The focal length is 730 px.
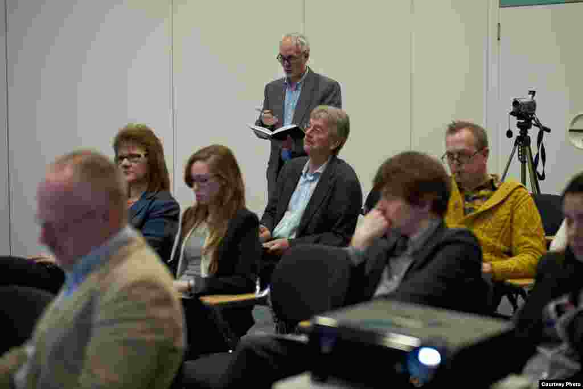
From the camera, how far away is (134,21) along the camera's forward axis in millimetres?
6855

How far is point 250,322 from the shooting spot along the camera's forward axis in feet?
10.2

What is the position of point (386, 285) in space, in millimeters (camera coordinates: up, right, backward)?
(-294, 308, -2346)

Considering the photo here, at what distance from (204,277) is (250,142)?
150 inches

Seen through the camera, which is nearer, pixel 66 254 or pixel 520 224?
pixel 66 254

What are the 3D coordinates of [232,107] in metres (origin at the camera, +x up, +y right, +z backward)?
(0.80, -0.54, -6.66)

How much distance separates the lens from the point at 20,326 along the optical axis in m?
1.90

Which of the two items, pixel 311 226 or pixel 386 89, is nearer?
pixel 311 226

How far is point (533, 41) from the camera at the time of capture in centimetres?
591

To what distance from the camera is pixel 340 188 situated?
384 cm

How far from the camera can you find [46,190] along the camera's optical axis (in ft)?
5.18

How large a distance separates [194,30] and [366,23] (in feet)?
5.26

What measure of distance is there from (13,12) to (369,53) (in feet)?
11.7

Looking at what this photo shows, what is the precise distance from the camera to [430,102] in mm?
6145

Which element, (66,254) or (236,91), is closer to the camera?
(66,254)

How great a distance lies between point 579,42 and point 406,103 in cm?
145

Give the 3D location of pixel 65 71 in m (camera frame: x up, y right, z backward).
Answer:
(1.20, -2.21, -7.08)

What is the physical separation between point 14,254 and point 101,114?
1663mm

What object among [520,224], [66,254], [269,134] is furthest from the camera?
[269,134]

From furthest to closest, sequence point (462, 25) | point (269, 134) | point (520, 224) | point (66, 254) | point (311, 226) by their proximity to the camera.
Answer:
point (462, 25)
point (269, 134)
point (311, 226)
point (520, 224)
point (66, 254)

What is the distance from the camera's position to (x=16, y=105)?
23.6 feet

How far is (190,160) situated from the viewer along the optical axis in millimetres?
3209

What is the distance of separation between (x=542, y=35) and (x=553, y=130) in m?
0.77
